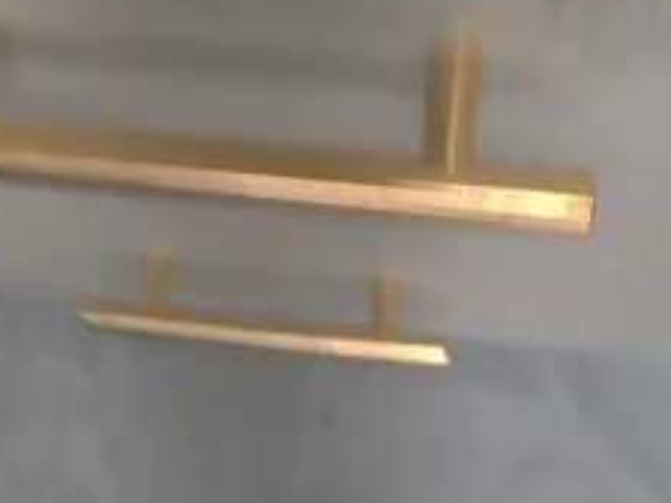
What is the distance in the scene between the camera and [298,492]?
0.55m

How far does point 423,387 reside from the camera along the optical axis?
0.56m

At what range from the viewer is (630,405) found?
21.76 inches

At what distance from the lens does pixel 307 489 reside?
21.52 inches

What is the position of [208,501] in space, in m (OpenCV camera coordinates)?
(-0.073, 0.142, 0.546)

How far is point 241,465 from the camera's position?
0.55 m

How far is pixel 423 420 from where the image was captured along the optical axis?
1.813 feet

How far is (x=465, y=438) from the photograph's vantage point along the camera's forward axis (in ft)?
1.80

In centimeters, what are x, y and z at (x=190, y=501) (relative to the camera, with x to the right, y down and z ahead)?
(-8.3, 14.3, 54.6)

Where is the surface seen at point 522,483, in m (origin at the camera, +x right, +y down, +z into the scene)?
(0.104, 0.130, 0.545)

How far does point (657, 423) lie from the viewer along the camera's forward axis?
1.805 ft

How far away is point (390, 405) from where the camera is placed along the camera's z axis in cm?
55.5
